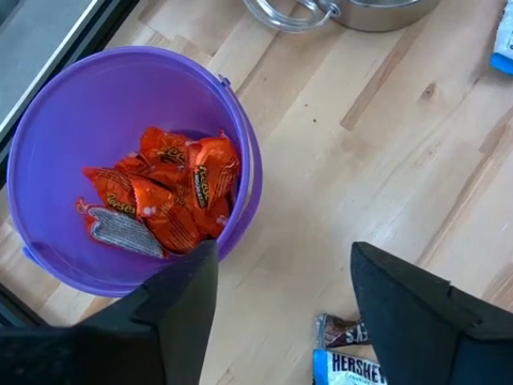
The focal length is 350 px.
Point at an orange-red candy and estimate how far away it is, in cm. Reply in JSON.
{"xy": [109, 181], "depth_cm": 26.2}
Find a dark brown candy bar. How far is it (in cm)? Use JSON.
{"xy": [340, 332], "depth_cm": 27.1}
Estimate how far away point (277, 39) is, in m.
0.317
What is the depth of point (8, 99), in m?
1.336
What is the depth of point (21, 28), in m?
1.366
